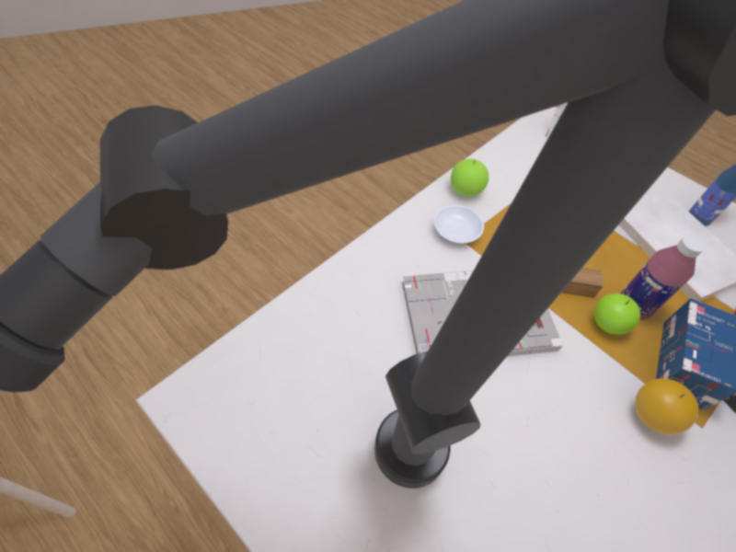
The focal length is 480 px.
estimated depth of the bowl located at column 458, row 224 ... 33.7 inches
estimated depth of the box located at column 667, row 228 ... 33.6 inches
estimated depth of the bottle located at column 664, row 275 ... 26.6 inches
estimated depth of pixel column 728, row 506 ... 23.8 inches
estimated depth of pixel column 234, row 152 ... 9.8 inches
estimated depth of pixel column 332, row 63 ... 9.0 inches
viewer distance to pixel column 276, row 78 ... 106.5 inches
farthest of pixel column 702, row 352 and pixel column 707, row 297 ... pixel column 707, row 297
